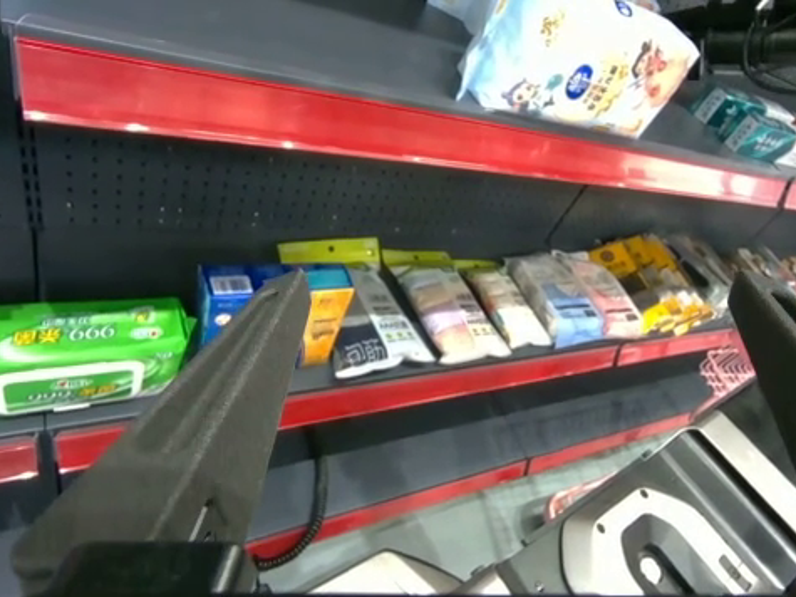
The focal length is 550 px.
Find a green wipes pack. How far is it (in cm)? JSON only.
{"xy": [41, 358], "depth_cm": 51.4}
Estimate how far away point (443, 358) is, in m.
0.815
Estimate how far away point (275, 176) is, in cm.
71.6
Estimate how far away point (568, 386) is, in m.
1.537
